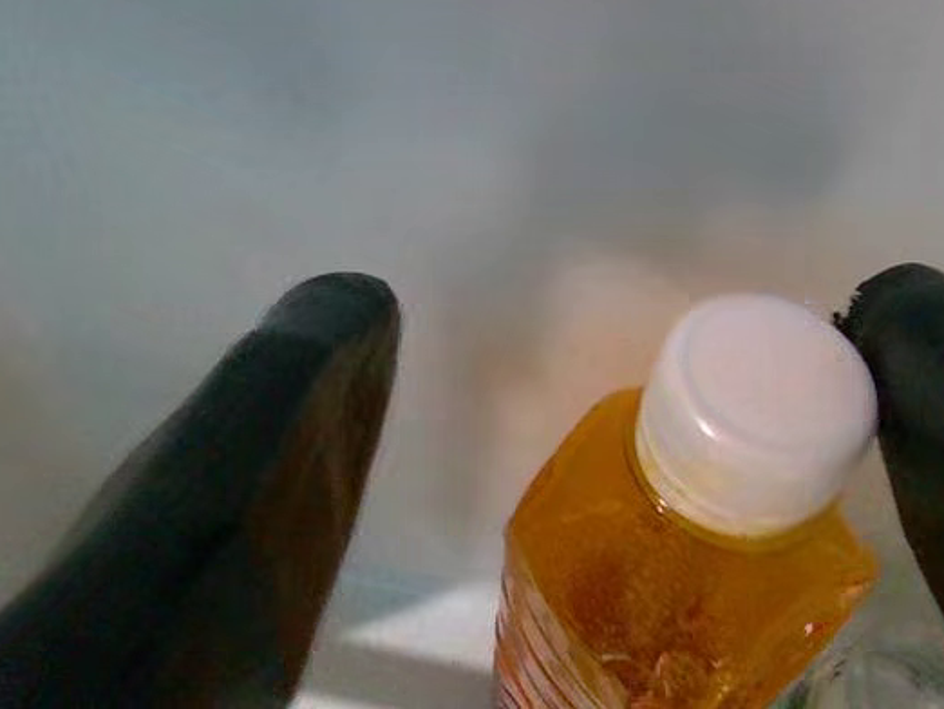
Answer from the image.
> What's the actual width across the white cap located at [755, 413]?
26 millimeters
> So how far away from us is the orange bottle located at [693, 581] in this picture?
90 millimeters
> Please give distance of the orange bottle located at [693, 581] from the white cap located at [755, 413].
26 millimeters
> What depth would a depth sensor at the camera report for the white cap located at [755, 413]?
80 millimeters
